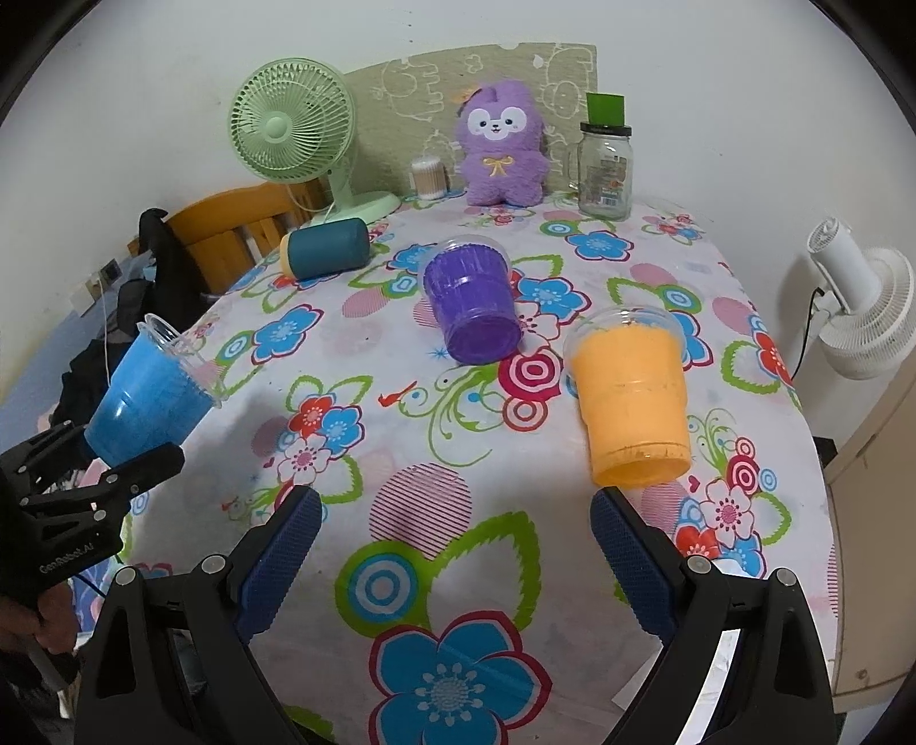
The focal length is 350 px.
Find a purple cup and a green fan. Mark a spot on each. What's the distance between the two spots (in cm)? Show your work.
Purple cup: pixel (465, 285), depth: about 23.6 cm
Green fan: pixel (293, 112), depth: about 33.6 cm
Difference in the image plane: about 39.2 cm
Depth difference = 33.6 - 23.6 = 10.0 cm
Straight-line distance = sqrt(difference in the image plane^2 + depth difference^2) = sqrt(39.2^2 + 10.0^2) = 40.5 cm
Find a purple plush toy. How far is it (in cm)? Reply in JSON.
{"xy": [501, 125], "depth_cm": 41.4}
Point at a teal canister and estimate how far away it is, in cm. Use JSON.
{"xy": [322, 249], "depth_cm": 38.2}
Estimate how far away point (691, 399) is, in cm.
20.9
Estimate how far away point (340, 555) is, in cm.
17.7
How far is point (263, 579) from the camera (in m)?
0.069
